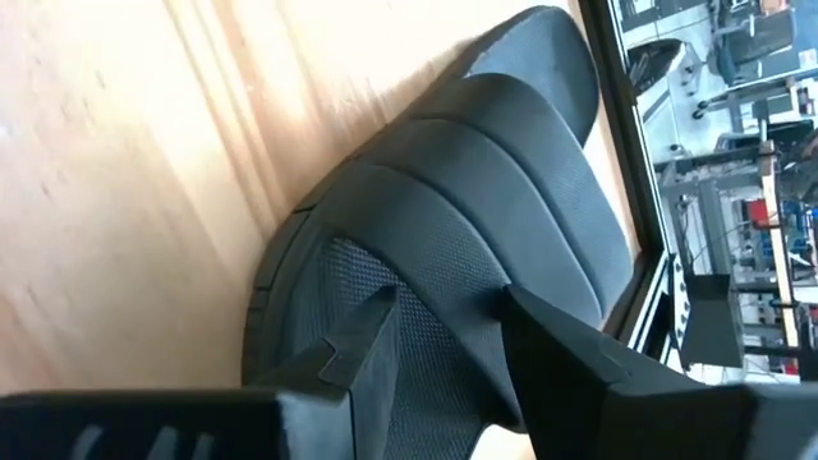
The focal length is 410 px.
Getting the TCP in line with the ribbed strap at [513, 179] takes two centimetres to the right and three centimetres up.
